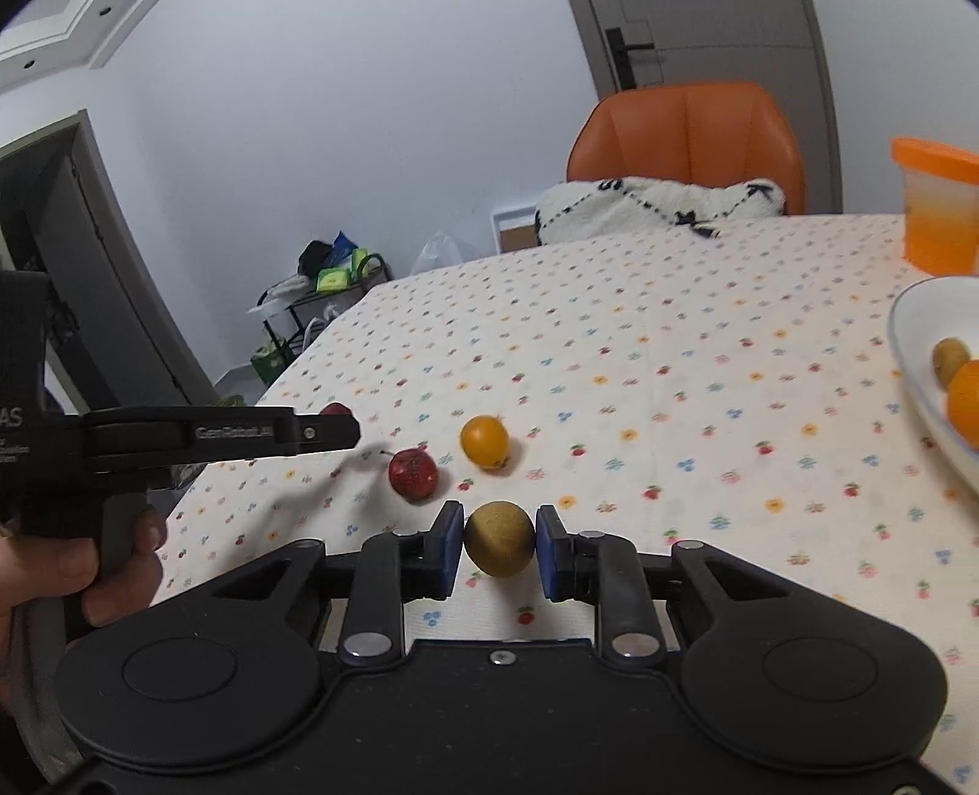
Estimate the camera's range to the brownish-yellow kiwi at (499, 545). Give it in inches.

~4.9 inches

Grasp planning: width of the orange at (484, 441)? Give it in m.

~0.023 meters

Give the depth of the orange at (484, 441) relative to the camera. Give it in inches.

~8.6 inches

